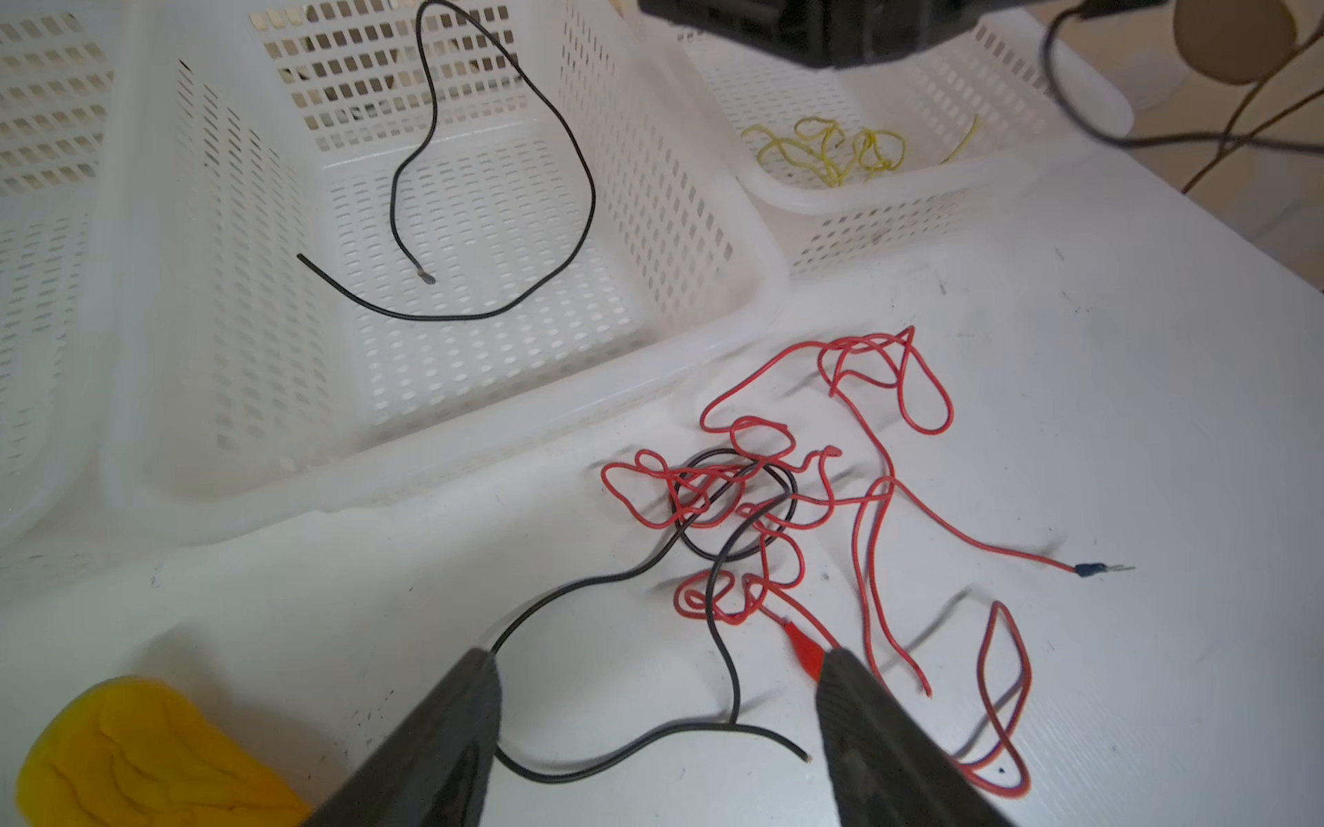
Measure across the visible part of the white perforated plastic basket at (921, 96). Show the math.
True size ≈ 22.7 cm
Edge pixels: (708, 137), (1091, 147)
Size in the image = √((1091 - 708)² + (147 - 137)²) = 383 px
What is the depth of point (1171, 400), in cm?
31.7
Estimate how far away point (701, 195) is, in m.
0.237
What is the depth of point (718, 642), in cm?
21.7
